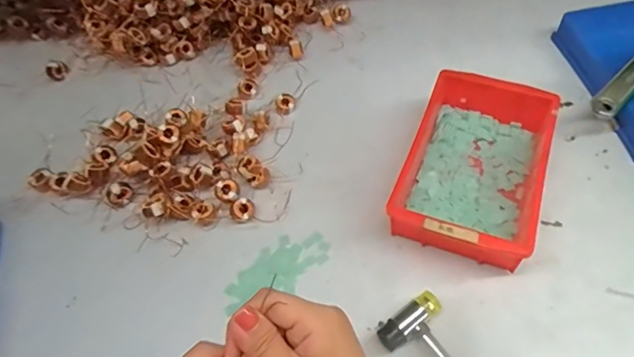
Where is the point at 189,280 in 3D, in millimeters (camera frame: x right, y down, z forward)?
(-125, 102, 472)

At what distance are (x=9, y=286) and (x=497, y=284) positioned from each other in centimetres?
47.7

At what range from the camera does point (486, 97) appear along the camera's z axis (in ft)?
1.619

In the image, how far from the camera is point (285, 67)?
1.947ft

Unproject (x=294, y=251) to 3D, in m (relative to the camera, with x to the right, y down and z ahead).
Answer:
(-0.021, 0.074, 0.464)

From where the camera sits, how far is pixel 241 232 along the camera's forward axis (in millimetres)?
483

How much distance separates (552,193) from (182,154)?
1.379 ft

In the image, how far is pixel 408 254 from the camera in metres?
0.443

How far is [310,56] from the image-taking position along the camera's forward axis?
1.978 feet

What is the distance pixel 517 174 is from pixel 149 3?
0.468 metres

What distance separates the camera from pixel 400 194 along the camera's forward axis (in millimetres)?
421

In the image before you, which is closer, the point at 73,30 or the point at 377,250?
the point at 377,250

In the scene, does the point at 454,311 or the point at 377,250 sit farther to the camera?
the point at 377,250

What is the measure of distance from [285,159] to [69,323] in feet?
0.851

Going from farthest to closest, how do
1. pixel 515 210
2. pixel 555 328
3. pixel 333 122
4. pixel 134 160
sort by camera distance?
pixel 333 122 → pixel 134 160 → pixel 515 210 → pixel 555 328

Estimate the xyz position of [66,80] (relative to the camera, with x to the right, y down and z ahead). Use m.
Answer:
(-0.335, -0.134, 0.647)

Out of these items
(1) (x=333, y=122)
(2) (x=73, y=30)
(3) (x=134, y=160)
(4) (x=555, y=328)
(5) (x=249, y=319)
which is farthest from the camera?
(2) (x=73, y=30)

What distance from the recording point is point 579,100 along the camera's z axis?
0.526 metres

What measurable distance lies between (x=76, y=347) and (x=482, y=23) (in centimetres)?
62.6

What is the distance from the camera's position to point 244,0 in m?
0.568

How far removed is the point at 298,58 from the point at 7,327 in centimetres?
42.4

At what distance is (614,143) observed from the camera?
0.480 m
